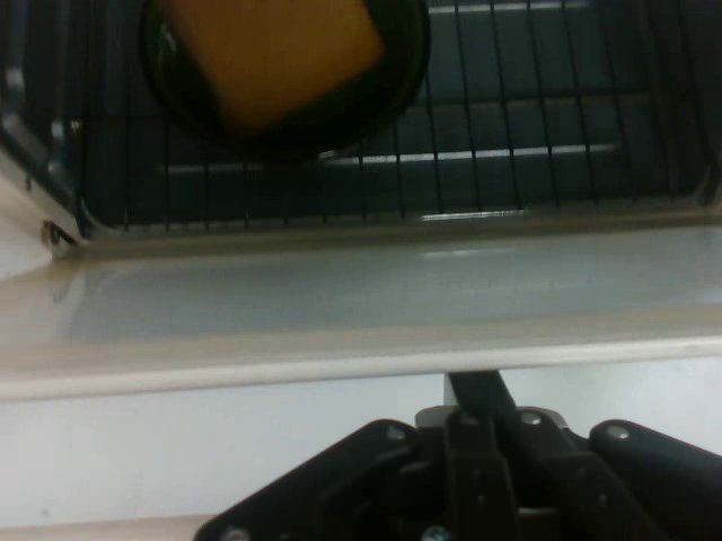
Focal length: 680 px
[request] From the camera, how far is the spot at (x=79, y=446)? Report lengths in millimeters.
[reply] 416
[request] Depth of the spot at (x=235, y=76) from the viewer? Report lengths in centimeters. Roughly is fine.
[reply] 39
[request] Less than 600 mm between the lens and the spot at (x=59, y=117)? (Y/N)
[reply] Y
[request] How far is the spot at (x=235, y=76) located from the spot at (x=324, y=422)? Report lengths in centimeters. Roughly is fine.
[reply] 21
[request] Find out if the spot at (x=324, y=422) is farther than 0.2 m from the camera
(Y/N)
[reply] Y
